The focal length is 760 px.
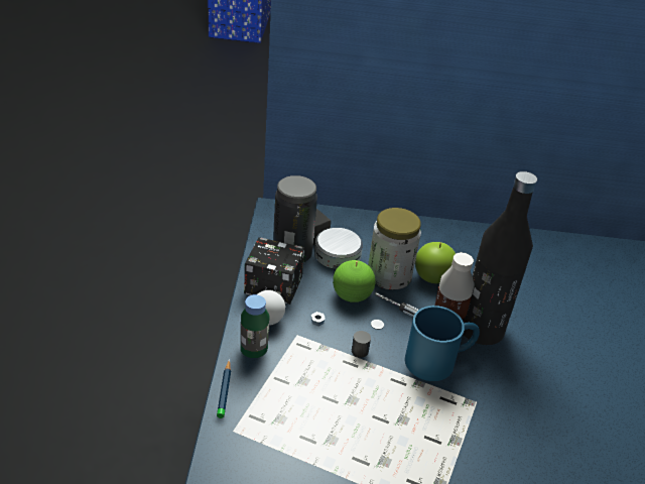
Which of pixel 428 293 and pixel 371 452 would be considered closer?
pixel 371 452

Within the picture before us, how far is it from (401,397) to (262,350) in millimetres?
222

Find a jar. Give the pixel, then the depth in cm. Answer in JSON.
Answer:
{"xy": [394, 247], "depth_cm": 125.7}

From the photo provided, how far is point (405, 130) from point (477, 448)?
0.742 m

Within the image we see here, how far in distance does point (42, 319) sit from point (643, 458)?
5.601 ft

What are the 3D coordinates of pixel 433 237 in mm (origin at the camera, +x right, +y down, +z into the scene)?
(212, -9, 1450)

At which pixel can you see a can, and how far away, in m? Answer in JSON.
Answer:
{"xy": [338, 247], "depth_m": 1.346}

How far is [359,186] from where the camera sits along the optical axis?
169.3cm

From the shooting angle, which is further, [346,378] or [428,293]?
[428,293]

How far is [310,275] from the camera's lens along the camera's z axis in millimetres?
1335

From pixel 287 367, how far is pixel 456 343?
0.256 meters

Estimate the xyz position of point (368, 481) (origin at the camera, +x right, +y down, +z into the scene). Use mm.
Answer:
(61, 319, 1018)

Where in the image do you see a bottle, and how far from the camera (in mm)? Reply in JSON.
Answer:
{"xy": [254, 328], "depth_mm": 1134}

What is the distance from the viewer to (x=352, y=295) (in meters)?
1.255

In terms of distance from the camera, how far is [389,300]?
4.222ft

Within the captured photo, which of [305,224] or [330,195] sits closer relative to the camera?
[305,224]

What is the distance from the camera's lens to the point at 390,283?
1306 millimetres

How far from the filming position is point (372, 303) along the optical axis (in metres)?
1.293

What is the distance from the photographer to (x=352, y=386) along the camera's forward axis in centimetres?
114.4

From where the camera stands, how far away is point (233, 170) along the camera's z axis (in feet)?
9.533
